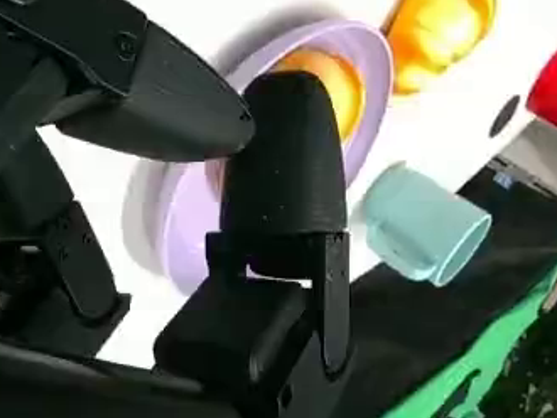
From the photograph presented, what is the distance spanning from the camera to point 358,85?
0.394 meters

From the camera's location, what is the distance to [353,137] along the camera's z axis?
0.464m

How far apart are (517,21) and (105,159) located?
469mm

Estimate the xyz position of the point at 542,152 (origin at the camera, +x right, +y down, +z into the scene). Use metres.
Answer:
(1.063, -0.224, 2.721)

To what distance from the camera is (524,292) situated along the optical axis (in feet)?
3.664

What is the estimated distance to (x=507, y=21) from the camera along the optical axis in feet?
2.031

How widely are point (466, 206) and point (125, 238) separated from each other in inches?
13.52

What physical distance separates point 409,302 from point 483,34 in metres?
0.594

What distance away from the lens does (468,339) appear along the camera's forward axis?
100.1 centimetres

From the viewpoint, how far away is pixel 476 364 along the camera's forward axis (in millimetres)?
1125

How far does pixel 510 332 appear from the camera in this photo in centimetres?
122.9

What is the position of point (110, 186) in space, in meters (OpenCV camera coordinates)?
(-0.083, -0.011, 0.326)

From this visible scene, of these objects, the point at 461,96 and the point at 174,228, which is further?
the point at 461,96

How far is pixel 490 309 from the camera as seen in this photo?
1.060 metres

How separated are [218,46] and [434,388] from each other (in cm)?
76.0

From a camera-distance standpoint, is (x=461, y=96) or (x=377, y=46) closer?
(x=377, y=46)

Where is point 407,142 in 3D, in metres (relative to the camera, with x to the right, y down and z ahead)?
(0.116, -0.059, 0.608)

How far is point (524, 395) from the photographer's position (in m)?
3.530

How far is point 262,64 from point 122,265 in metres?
0.133

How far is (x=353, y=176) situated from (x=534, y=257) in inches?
31.85
